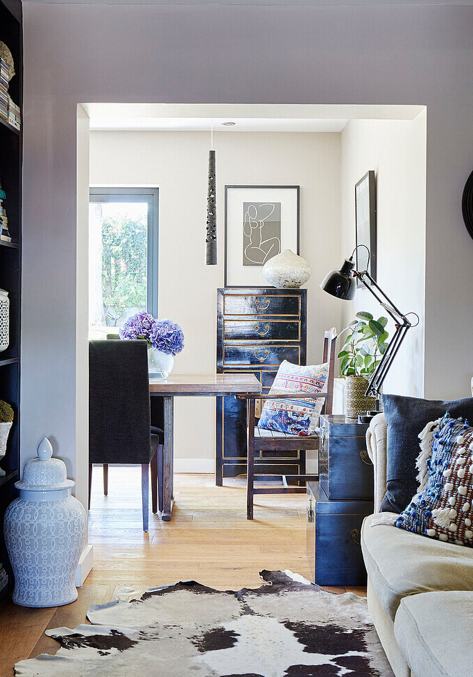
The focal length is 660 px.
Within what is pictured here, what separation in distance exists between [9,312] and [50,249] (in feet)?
1.05

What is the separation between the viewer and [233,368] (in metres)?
4.71

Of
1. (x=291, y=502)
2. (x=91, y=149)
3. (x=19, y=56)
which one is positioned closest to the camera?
(x=19, y=56)

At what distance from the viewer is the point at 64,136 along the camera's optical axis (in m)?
2.80

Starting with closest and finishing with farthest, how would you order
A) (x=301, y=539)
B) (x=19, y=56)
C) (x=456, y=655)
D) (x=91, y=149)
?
1. (x=456, y=655)
2. (x=19, y=56)
3. (x=301, y=539)
4. (x=91, y=149)

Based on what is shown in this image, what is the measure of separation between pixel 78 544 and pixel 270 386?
232 cm

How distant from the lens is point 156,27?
279 cm

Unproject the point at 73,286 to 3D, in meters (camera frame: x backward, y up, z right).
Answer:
(-2.79, 0.22, -0.69)

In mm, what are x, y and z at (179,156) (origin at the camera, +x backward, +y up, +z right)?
(-5063, 1394, -438)

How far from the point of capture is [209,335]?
5.08m

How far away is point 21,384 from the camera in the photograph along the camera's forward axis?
281 cm

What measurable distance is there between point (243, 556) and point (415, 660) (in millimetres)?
1726

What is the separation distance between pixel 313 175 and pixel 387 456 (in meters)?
3.23

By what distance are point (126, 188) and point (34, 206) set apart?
2.44 metres

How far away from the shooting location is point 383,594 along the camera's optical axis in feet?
6.00

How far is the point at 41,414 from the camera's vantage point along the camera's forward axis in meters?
2.81

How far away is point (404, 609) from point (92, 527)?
91.3 inches

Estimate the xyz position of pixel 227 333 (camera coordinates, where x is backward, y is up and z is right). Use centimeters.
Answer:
(-470, 3, -7)

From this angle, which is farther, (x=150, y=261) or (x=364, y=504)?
(x=150, y=261)

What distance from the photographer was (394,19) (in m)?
2.82

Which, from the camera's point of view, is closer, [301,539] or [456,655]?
[456,655]

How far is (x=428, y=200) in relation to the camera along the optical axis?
111 inches

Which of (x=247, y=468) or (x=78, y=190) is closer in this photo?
(x=78, y=190)
